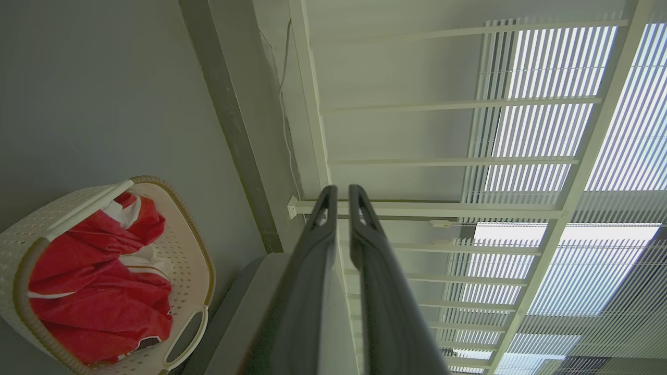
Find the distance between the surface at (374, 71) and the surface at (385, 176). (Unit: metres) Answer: 0.449
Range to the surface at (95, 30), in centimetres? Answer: 39.7
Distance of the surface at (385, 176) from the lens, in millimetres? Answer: 1146
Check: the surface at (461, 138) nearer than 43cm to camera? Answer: Nope
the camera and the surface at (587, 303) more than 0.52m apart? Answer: Yep
